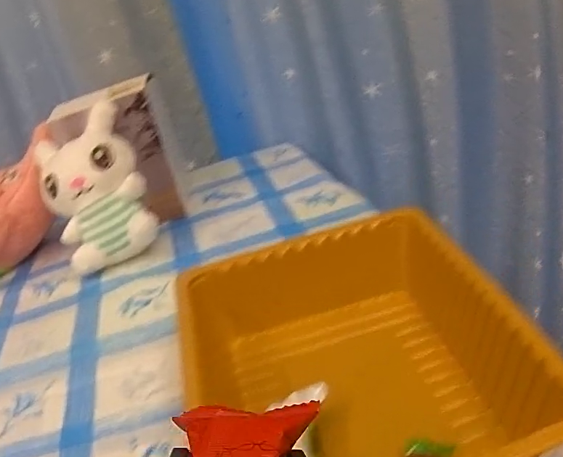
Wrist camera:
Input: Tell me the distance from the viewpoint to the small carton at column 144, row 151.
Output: Around 66.7 centimetres.
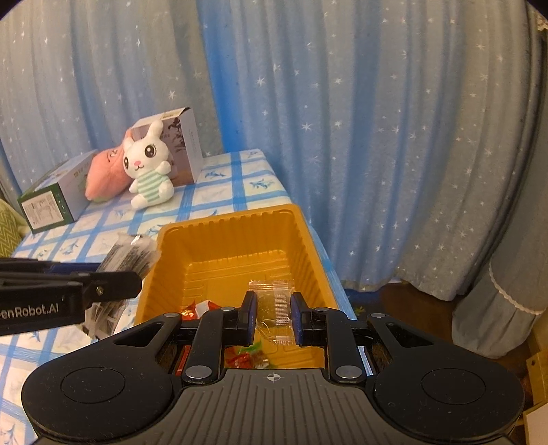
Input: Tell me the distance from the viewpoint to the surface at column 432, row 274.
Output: Around 108.2 centimetres.
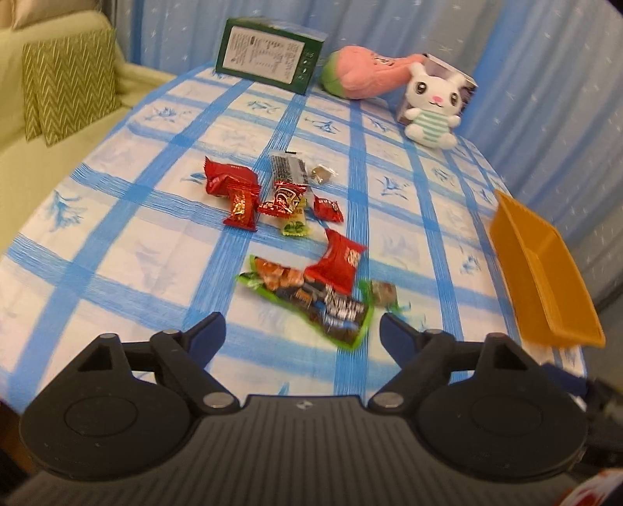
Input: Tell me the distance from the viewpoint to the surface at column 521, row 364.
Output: Around 6.5 centimetres.
